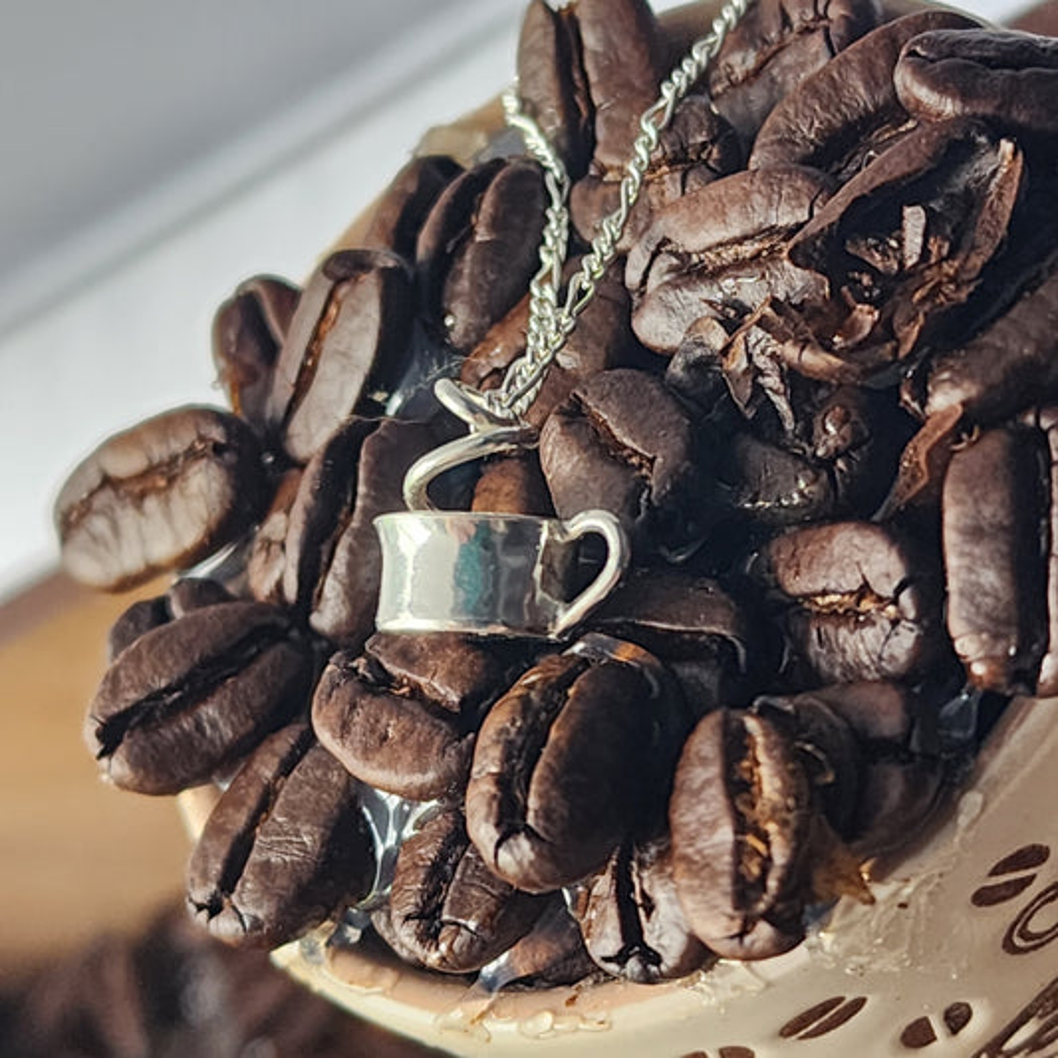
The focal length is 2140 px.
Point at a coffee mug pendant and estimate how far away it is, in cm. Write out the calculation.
Pixel: (487, 558)
Opposite edges: (382, 544), (622, 574)
Apparent size = sqrt((622 - 382)^2 + (574 - 544)^2) = 242 px
Physical size ≈ 1.2 cm
Distance = focal length * physical size / apparent size = 2140 * 1.2 / 242 = 10.6 cm
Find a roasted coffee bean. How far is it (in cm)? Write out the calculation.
Pixel: (999, 556)
Opposite edges: (1001, 427), (1001, 691)
Apparent size = 691 - 427 = 264 px
Physical size ≈ 1.2 cm
Distance = focal length * physical size / apparent size = 2140 * 1.2 / 264 = 9.7 cm
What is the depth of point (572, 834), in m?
0.10
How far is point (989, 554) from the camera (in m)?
0.10
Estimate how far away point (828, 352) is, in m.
0.10
